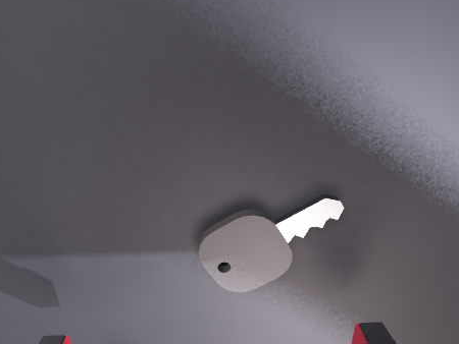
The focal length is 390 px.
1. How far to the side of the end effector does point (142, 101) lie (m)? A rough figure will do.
left 0.02
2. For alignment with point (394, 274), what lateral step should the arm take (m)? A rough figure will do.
right 0.06
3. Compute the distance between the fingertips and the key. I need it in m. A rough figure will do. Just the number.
0.03
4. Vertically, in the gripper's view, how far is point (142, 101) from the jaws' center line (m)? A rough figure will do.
up 0.07
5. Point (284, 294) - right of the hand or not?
yes
